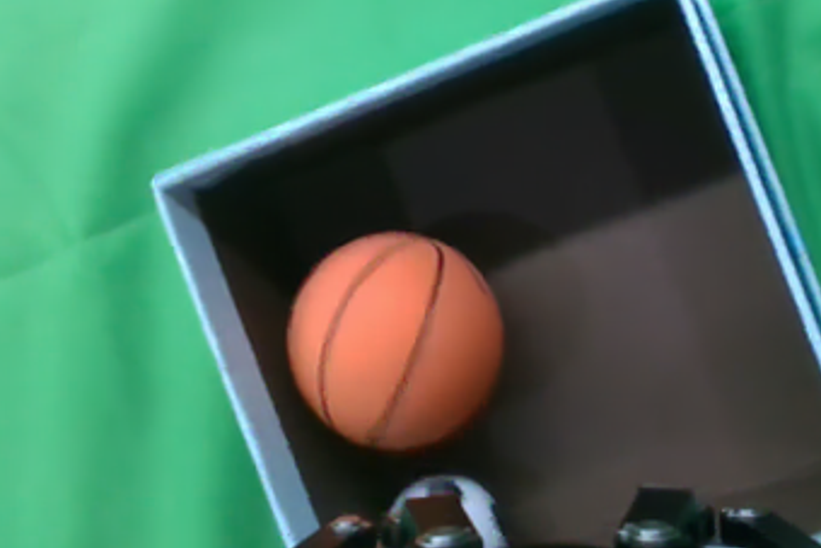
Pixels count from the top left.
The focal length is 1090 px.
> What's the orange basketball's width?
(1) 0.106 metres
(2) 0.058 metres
2
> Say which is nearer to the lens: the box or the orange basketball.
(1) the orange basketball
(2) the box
1
